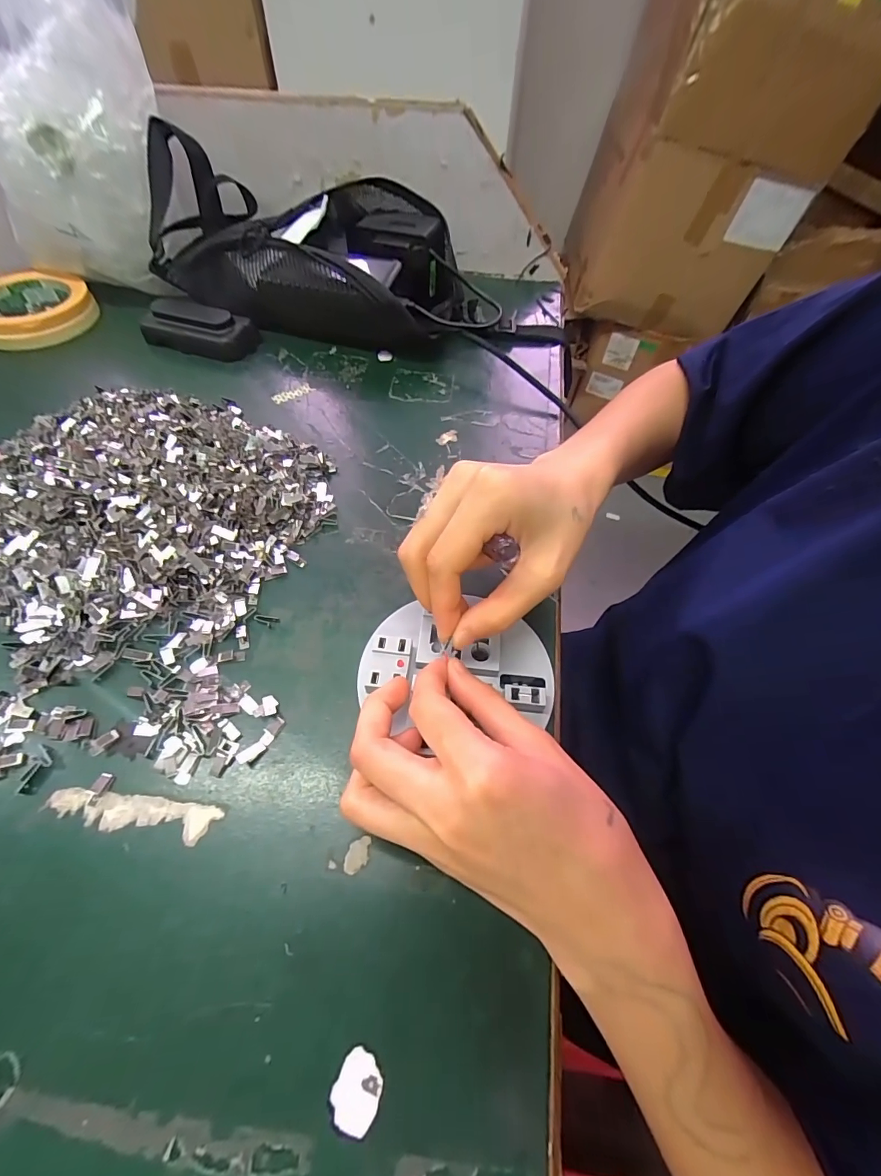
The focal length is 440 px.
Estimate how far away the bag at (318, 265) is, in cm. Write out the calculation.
Endpoints: (151, 206), (463, 291)
Real span ≈ 31.7 cm
Span in the image = √((463 − 151)² + (291 − 206)²) = 323 px
Distance = focal length × real span ÷ span in the image = 440 × 31.7 ÷ 323 = 43.2 cm
